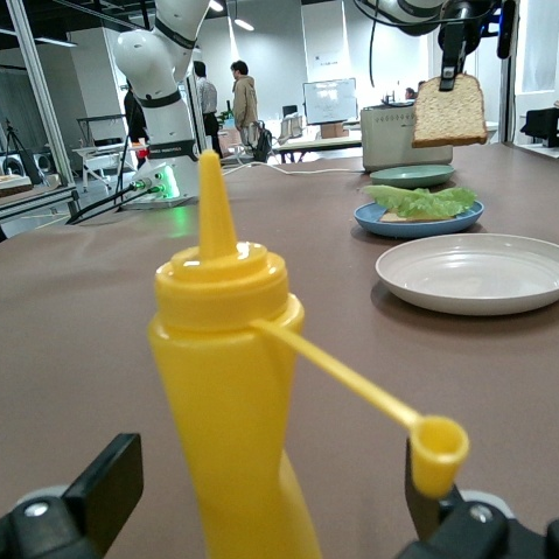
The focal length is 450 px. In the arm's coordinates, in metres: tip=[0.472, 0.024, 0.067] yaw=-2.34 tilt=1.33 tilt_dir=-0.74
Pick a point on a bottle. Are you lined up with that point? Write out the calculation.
Bottle: pixel (228, 374)
Where the gripper would land if lowered vertically: (281, 467)
Gap right in the image ≈ -0.007 m
Gap up in the image ≈ -0.022 m (measured parallel to the ground, though from here the point appears above the landing spot)
Image right, in the arm's axes = (cos(yaw), sin(yaw)) = (cos(-2.34), sin(-2.34)) = (-0.696, -0.718)
Image up, in the arm's axes = (-sin(yaw), cos(yaw)) = (0.718, -0.696)
Move = gap right × image right + gap up × image up = -0.007 × (-0.696, -0.718) + (-0.022) × (0.718, -0.696) = (-0.011, 0.020) m
New position = tip + move = (0.472, 0.024) + (-0.011, 0.020) = (0.461, 0.044) m
Distance to move = √((-0.011)² + 0.020²) = 0.023 m
Lined up (within 0.02 m)? 0.023 ≥ 0.02, so no
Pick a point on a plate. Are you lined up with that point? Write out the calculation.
Plate: pixel (461, 273)
Where the gripper would land if lowered vertically: (281, 467)
Gap right in the image ≈ 0.174 m
Gap up in the image ≈ 0.323 m
Image right, in the arm's axes = (cos(yaw), sin(yaw)) = (cos(-2.34), sin(-2.34)) = (-0.696, -0.718)
Image up, in the arm's axes = (-sin(yaw), cos(yaw)) = (0.718, -0.696)
Move = gap right × image right + gap up × image up = 0.174 × (-0.696, -0.718) + 0.323 × (0.718, -0.696) = (0.111, -0.350) m
New position = tip + move = (0.472, 0.024) + (0.111, -0.350) = (0.583, -0.326) m
Distance to move = √(0.111² + (-0.350)²) = 0.367 m
Lined up (within 0.02 m)? 0.367 ≥ 0.02, so no
